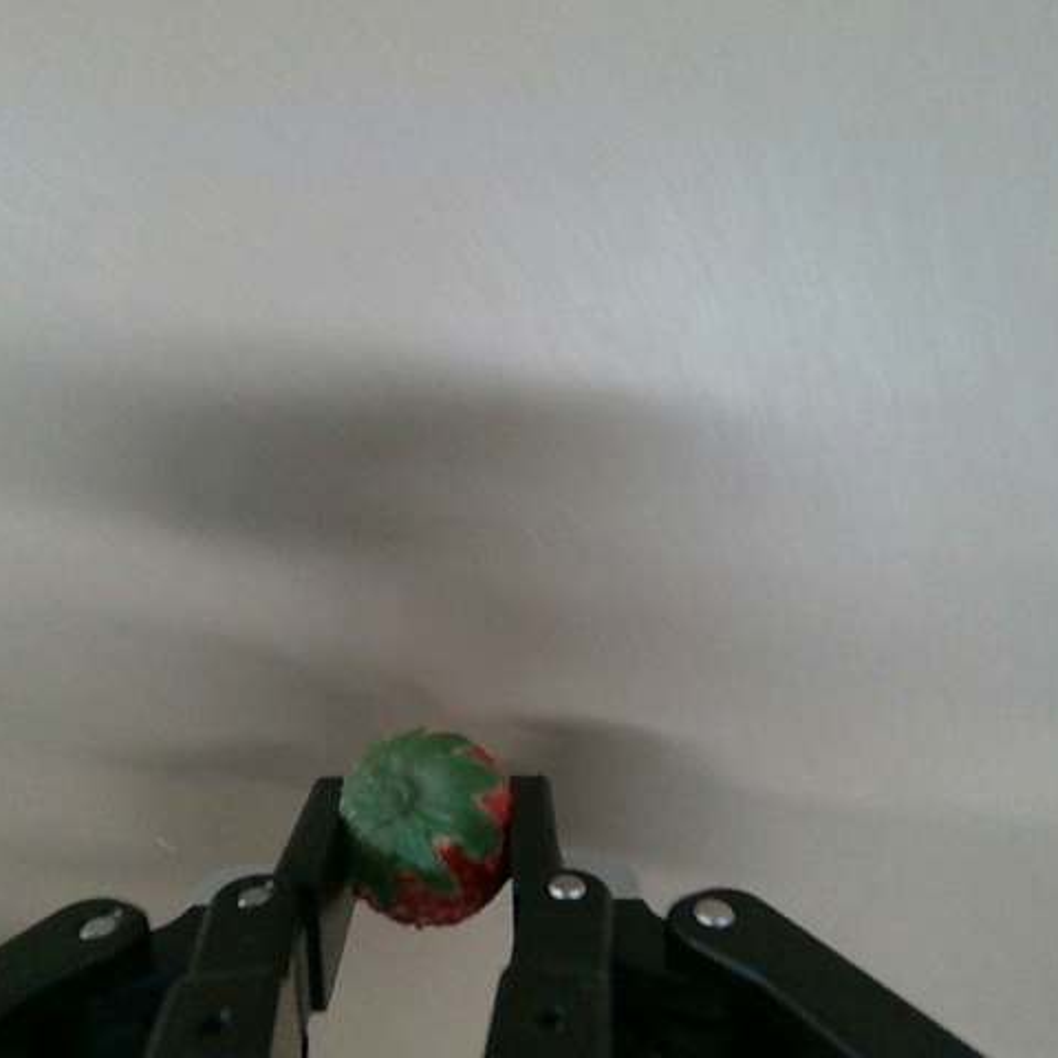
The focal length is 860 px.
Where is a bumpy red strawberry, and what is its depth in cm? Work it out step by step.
Pixel: (424, 805)
Edge pixels: (425, 730), (425, 924)
Span in pixels = 924 − 730 = 194 px
Physical span ≈ 3.0 cm
Distance = focal length × physical span ÷ span in pixels = 860 × 3.0 ÷ 194 = 13.3 cm
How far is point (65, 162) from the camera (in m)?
0.17
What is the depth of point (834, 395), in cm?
17.0
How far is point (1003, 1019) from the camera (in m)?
0.19
